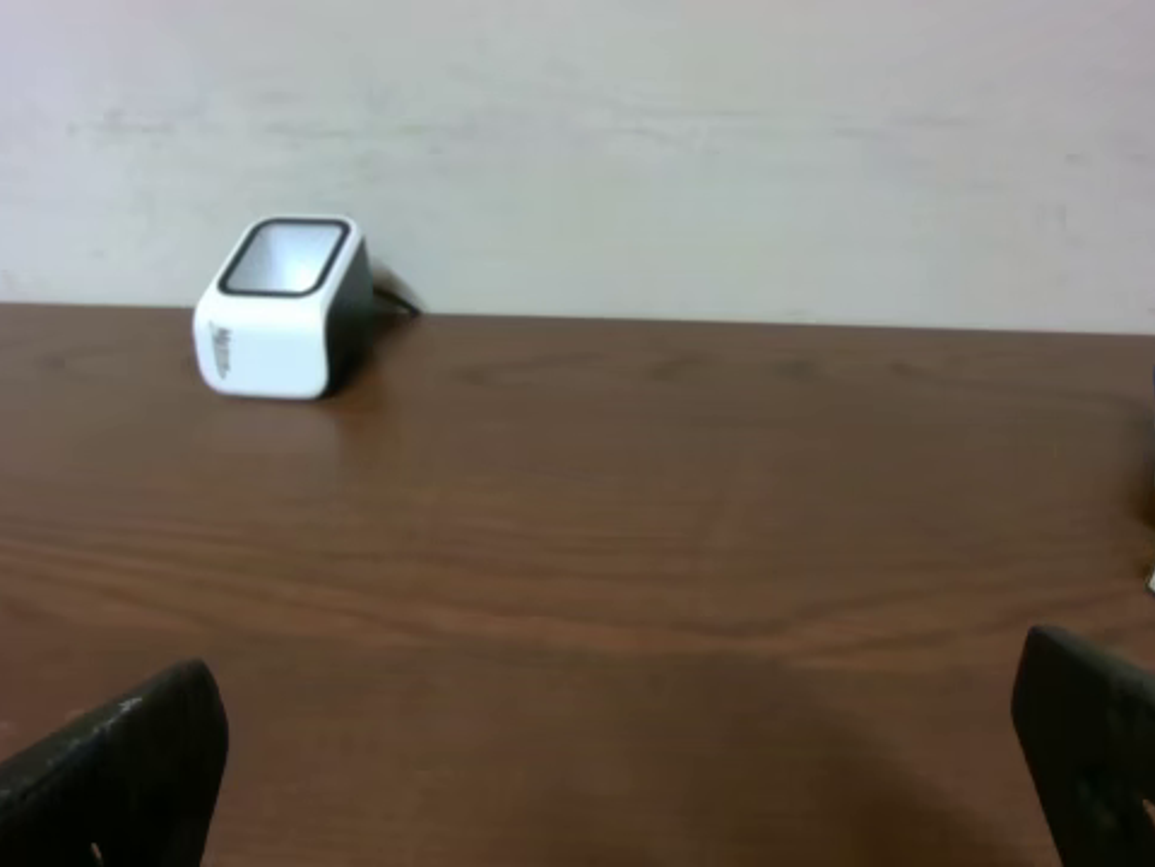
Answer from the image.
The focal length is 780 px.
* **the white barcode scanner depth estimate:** 484 mm
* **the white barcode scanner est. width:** 116 mm
